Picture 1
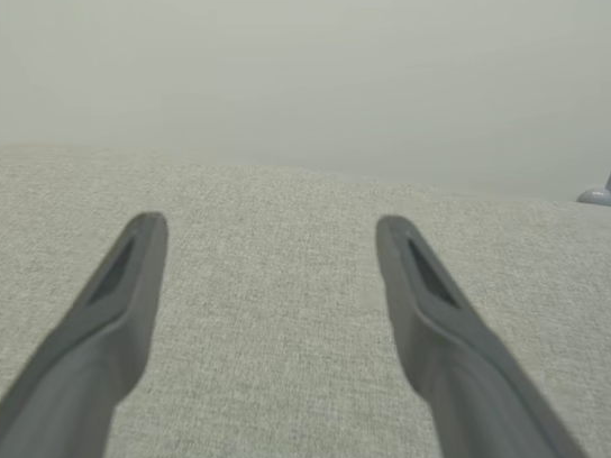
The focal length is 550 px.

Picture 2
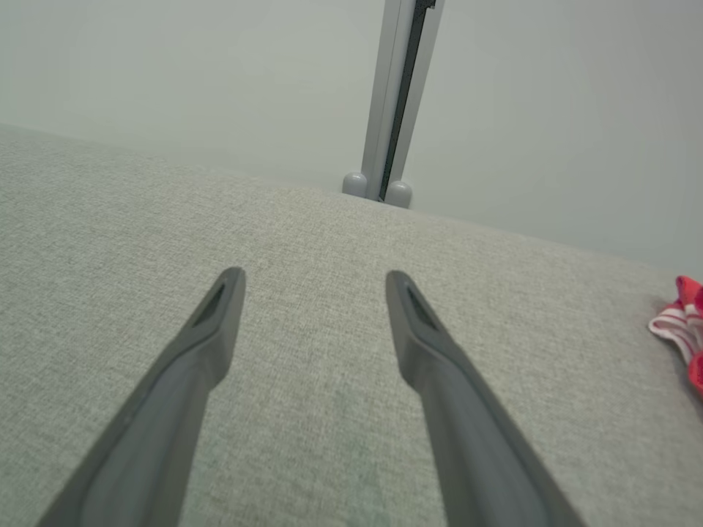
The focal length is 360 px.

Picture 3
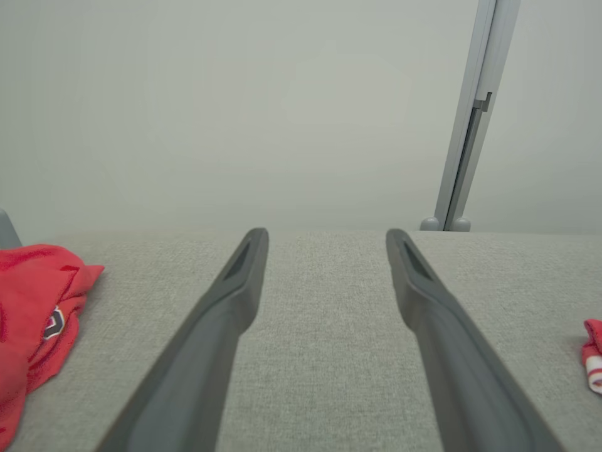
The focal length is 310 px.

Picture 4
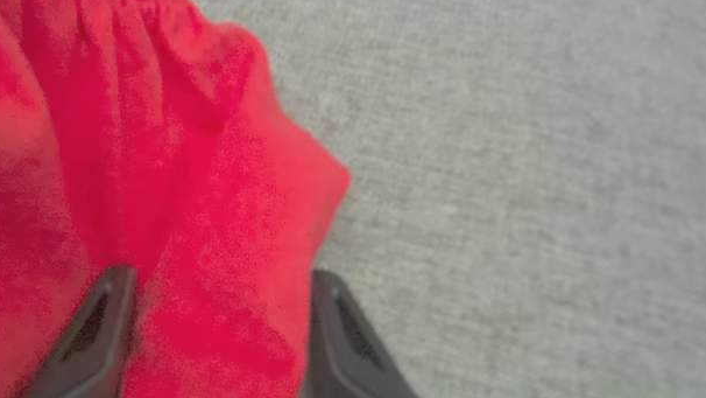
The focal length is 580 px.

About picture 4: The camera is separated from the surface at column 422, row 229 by eleven centimetres.
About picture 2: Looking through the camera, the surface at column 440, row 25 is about forty-three centimetres away.
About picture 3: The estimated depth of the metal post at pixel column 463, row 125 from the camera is fifty-six centimetres.
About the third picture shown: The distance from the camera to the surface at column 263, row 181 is sixty-five centimetres.
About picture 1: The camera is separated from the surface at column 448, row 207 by thirty-seven centimetres.
